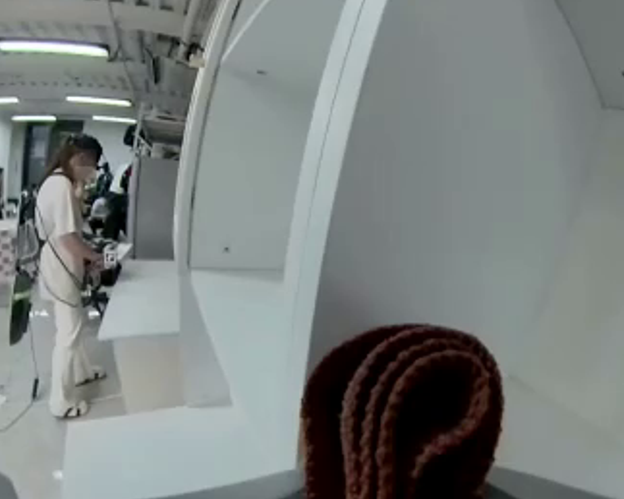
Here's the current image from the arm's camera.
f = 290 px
### Which of these is closer to the viewer: the surface at (x=420, y=200) or the surface at (x=510, y=281)? Reply in plain English.
Looking at the surface at (x=420, y=200) and the surface at (x=510, y=281), the camera sits closer to the surface at (x=420, y=200).

### What is the depth separation between the surface at (x=402, y=39) and the surface at (x=416, y=304), the farther of the two? Reply in plain English.
In this image, the surface at (x=416, y=304) is behind the surface at (x=402, y=39) by roughly 3.7 centimetres.

### I'd like the distance from the camera to the surface at (x=547, y=86). Reply in plain English.
The surface at (x=547, y=86) appears at a camera distance of 12.7 centimetres.

### I need to know: is the surface at (x=433, y=449) nearer the camera than the surface at (x=321, y=194) is?
Yes

### Judging from the image, how far is the surface at (x=547, y=86) from the surface at (x=416, y=304)? Reply in plain English.
The surface at (x=547, y=86) and the surface at (x=416, y=304) are 14.8 centimetres apart.

